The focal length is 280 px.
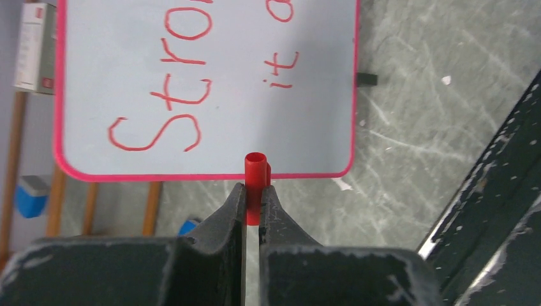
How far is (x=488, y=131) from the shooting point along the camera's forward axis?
11.99 inches

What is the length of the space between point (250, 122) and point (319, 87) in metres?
0.096

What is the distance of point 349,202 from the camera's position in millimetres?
368

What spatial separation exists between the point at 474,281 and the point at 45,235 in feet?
1.839

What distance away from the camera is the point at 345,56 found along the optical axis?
1.087 ft

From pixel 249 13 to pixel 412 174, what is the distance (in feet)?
0.869

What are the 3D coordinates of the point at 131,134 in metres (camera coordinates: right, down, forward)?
(-0.114, -0.017, 0.227)

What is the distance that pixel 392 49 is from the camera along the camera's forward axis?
346 millimetres

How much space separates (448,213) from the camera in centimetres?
32.1

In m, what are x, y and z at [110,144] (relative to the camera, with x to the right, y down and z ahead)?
(-0.128, -0.008, 0.219)

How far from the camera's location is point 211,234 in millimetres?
79

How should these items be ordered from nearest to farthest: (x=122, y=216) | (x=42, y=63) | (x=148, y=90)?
(x=148, y=90) → (x=42, y=63) → (x=122, y=216)

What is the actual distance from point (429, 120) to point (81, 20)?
0.362 meters

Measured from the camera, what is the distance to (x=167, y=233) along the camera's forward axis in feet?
1.656

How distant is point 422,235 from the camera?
1.090 ft

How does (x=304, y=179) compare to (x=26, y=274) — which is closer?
(x=26, y=274)

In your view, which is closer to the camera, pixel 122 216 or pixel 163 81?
pixel 163 81

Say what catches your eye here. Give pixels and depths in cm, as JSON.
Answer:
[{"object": "red cap", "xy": [255, 167], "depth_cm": 13.3}]
